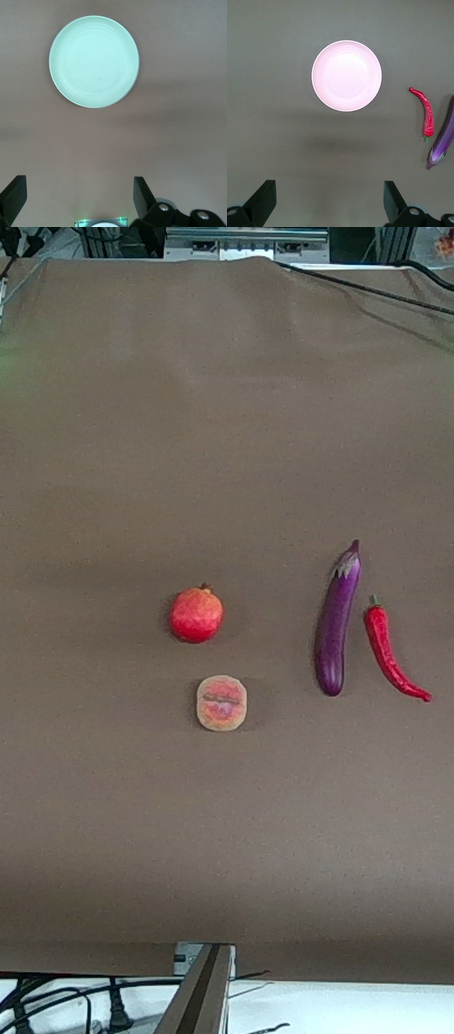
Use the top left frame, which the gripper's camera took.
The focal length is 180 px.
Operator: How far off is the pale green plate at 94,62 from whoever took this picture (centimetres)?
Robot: 47.9 cm
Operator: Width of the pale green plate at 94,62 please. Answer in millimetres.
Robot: 230 mm
